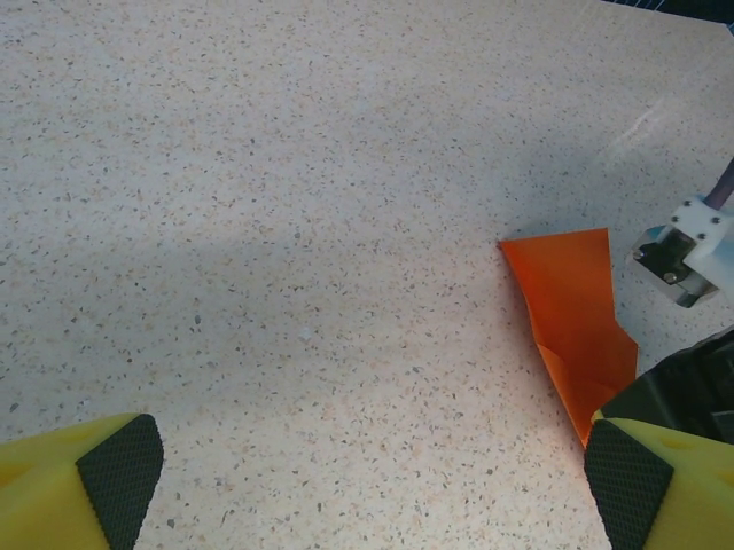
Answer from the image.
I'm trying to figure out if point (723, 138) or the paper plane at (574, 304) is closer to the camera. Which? That's the paper plane at (574, 304).
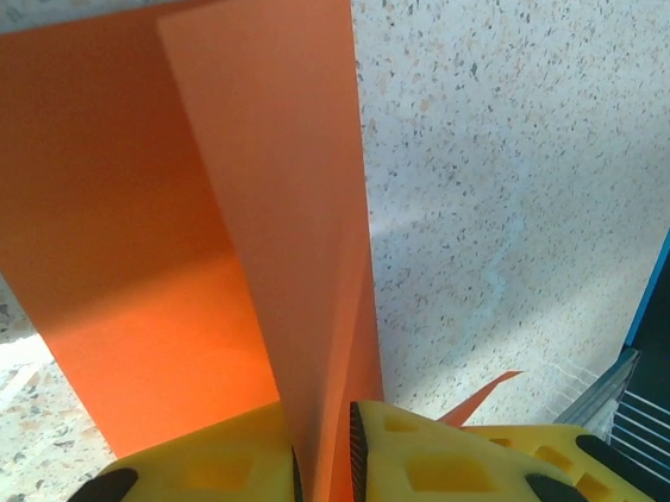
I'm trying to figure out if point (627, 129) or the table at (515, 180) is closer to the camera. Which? That's the table at (515, 180).
